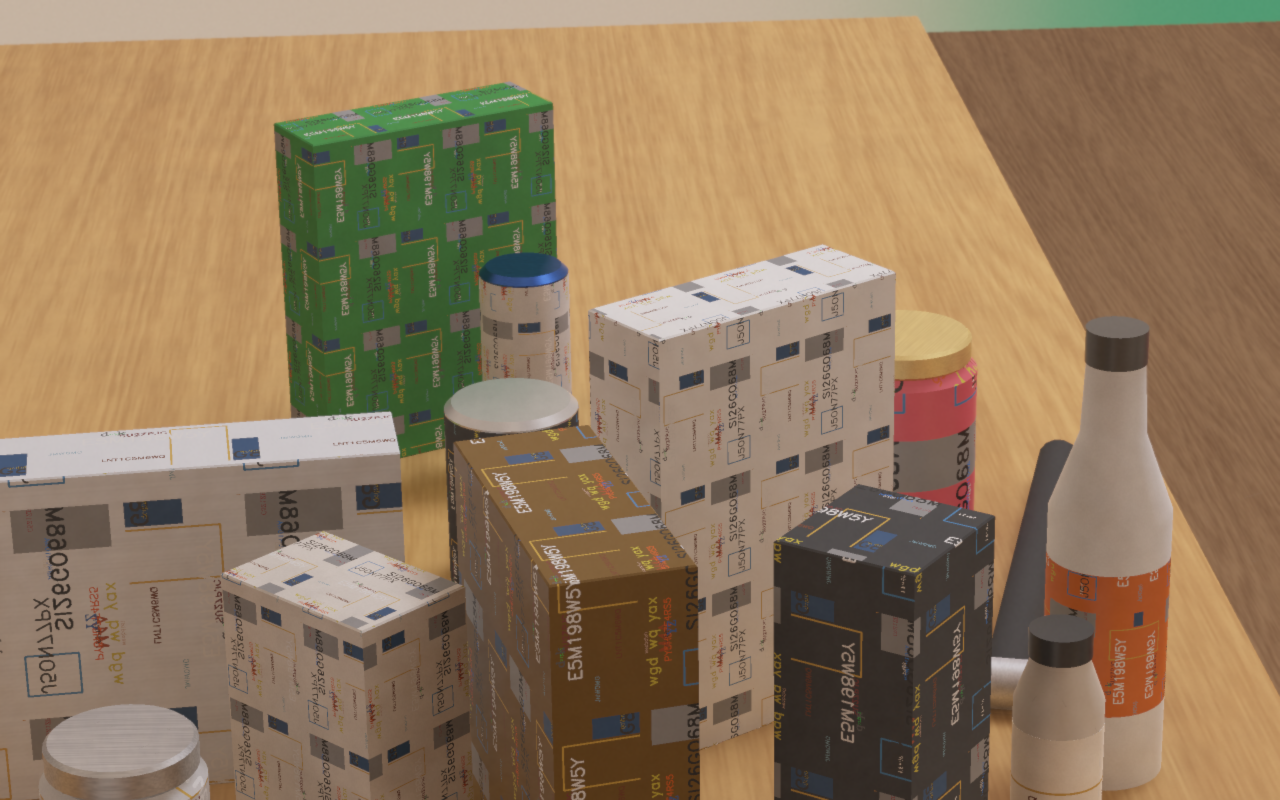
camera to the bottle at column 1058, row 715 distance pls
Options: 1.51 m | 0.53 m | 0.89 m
1.51 m
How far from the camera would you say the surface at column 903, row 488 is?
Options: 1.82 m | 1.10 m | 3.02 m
1.82 m
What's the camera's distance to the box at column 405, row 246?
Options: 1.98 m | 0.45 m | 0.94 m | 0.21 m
1.98 m
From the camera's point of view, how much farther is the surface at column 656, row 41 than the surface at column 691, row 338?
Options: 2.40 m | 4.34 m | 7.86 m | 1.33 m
1.33 m
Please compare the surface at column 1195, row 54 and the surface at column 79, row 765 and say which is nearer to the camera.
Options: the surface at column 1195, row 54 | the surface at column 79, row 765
the surface at column 79, row 765
